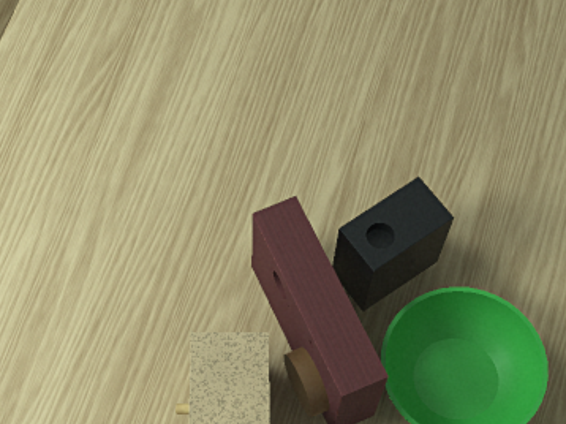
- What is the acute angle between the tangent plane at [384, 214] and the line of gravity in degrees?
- Around 89 degrees
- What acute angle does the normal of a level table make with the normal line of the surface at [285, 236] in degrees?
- Around 0 degrees
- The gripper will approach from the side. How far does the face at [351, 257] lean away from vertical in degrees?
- Around 1 degree
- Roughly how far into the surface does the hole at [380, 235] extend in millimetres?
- Around 9 mm
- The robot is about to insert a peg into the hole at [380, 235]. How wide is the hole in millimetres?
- Around 18 mm
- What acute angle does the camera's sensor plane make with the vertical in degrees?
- Around 65 degrees
